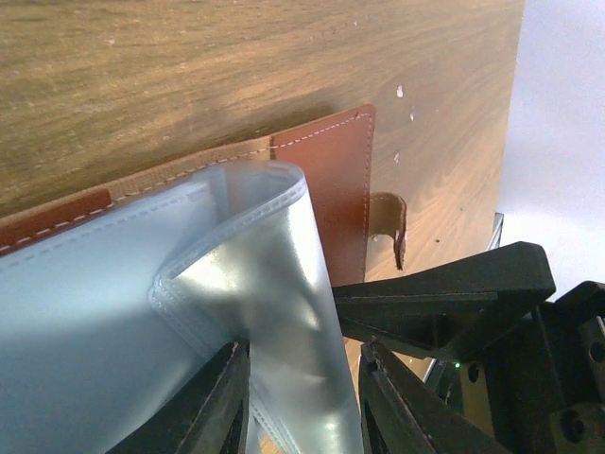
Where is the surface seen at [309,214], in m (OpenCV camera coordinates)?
(0.002, -0.004, 0.085)

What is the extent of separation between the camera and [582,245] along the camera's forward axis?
53.1cm

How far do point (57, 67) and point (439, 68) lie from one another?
0.679 ft

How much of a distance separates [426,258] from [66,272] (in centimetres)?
24.7

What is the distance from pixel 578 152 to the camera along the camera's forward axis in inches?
18.70

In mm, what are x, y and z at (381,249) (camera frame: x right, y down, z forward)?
(42, 10, 196)

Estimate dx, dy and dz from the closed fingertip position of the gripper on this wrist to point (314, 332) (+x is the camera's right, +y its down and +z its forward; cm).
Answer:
(0.3, -0.8, 0.1)

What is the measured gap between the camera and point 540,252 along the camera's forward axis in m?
0.118

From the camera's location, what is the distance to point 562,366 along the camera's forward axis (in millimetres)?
114

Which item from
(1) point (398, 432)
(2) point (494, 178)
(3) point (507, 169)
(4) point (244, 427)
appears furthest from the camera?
(3) point (507, 169)

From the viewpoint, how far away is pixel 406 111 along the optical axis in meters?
0.188

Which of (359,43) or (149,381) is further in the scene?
(359,43)

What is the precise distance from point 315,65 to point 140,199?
73 millimetres

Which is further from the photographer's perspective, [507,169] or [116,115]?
[507,169]

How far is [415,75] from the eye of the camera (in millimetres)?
188

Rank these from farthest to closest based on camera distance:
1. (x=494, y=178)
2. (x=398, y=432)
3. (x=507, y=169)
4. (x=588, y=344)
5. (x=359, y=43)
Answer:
(x=507, y=169) → (x=494, y=178) → (x=359, y=43) → (x=588, y=344) → (x=398, y=432)

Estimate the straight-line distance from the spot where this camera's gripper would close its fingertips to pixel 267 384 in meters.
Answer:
0.013

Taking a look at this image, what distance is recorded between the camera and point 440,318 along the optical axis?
0.148 metres

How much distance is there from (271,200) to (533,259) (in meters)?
0.090

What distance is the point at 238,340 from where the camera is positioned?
0.298ft

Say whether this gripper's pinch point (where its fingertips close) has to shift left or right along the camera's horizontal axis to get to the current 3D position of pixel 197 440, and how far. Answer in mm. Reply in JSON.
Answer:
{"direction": "left", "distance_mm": 17}

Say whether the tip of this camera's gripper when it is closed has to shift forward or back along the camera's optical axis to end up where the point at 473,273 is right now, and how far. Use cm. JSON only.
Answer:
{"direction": "forward", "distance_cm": 2.4}

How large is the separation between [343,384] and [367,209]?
8.2 centimetres

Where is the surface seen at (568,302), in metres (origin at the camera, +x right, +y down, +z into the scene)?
(0.090, 0.024, 0.123)

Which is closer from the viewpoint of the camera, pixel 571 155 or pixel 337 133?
pixel 337 133

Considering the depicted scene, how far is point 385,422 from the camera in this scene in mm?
74
